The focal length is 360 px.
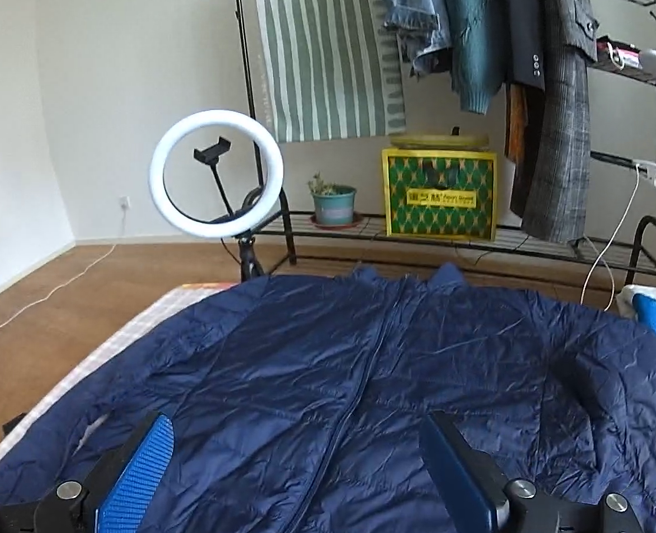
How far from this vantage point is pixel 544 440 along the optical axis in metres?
0.276

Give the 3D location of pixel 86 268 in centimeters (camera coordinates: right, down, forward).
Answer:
(-148.9, -3.5, 189.1)

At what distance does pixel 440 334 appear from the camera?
472 millimetres

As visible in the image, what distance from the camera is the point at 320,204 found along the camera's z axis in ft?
3.900

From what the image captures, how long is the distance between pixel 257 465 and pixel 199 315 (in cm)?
32.9

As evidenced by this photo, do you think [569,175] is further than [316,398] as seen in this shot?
Yes

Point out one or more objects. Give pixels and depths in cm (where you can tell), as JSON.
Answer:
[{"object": "navy quilted puffer jacket", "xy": [363, 427], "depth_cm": 32.9}, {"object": "yellow-green box", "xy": [439, 192], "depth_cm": 99.4}, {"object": "zip", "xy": [324, 461], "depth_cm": 29.9}, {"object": "ring light", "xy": [216, 172]}]

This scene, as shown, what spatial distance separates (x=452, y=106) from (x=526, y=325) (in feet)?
3.006

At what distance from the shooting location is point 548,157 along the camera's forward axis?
0.732 metres

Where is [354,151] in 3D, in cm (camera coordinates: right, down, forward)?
(11.0, -46.1, 139.8)

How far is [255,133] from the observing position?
24.19 inches

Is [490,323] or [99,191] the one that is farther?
[99,191]

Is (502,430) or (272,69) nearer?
(502,430)

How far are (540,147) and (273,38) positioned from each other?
0.856m

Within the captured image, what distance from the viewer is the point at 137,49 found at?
5.231ft

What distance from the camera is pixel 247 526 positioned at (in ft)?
0.786

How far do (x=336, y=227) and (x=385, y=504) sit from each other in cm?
100.9

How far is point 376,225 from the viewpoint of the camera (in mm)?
1241
